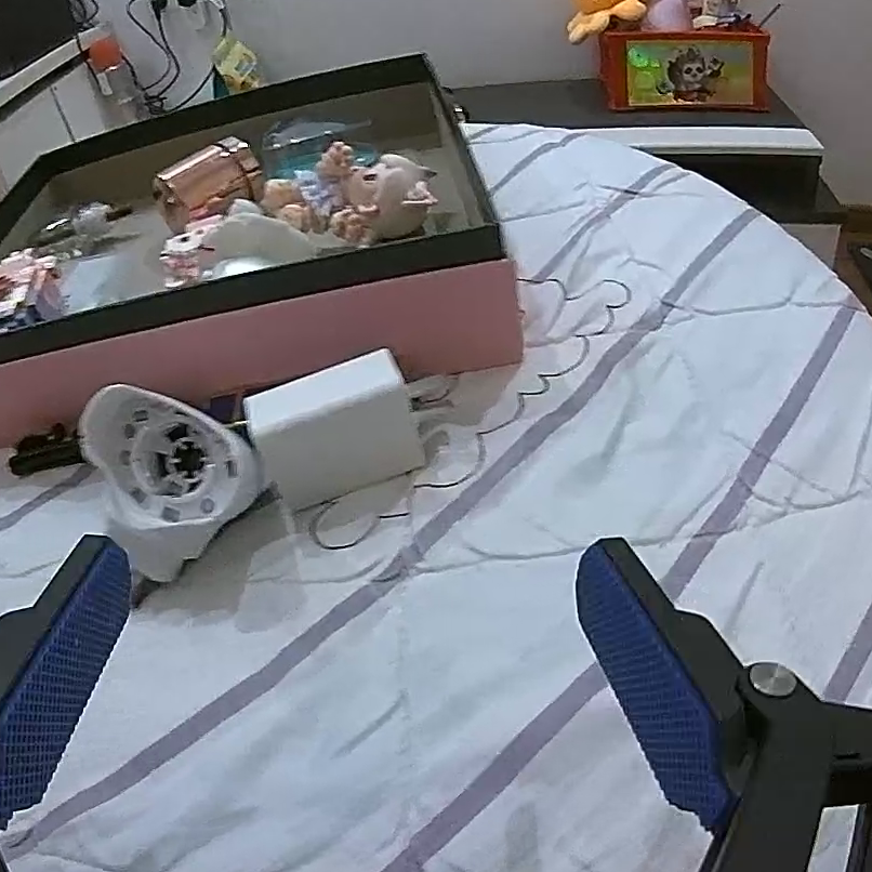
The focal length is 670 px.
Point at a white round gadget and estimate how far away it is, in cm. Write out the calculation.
Location: (173, 468)
Edge pixels: (89, 401), (216, 537)
Apparent span = sqrt((216 - 89)^2 + (537 - 401)^2) = 186 px
Real span ≈ 5.8 cm
Depth = focal length * real span / apparent span = 670 * 5.8 / 186 = 20.9 cm
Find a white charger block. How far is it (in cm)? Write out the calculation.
Location: (346, 425)
Edge pixels: (262, 458), (411, 405)
Apparent span = sqrt((411 - 262)^2 + (458 - 405)^2) = 158 px
Real span ≈ 5.0 cm
Depth = focal length * real span / apparent span = 670 * 5.0 / 158 = 21.2 cm
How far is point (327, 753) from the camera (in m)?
0.154
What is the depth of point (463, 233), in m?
0.217
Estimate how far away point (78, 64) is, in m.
1.301
